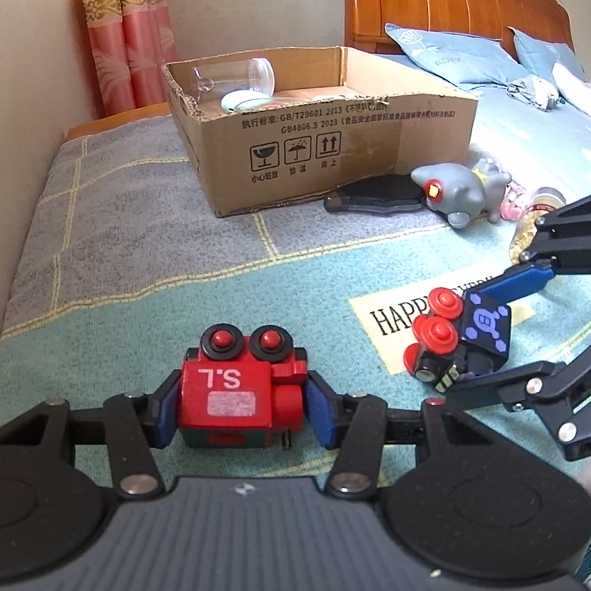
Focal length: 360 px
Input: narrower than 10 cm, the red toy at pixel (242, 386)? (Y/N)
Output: Y.
